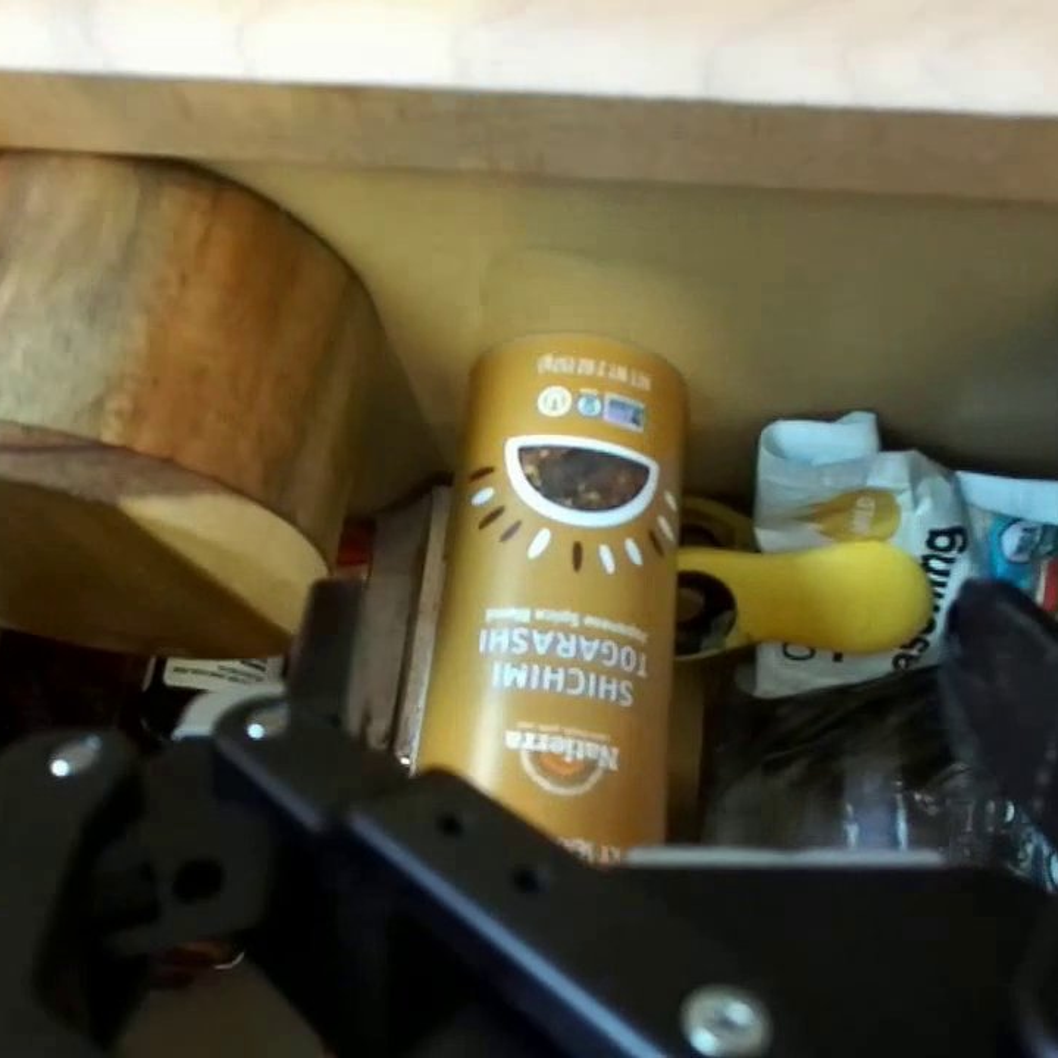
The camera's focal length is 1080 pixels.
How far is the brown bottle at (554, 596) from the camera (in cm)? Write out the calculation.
Actual span ≈ 4.4 cm
Opposite edges: (446, 591), (672, 602)
Span in the image = √((672 - 446)² + (602 - 591)²) = 226 px
Depth = focal length × actual span / span in the image = 1080 × 4.4 / 226 = 21.0 cm
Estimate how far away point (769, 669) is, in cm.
27.8
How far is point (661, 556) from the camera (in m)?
0.212
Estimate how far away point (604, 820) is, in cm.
18.7
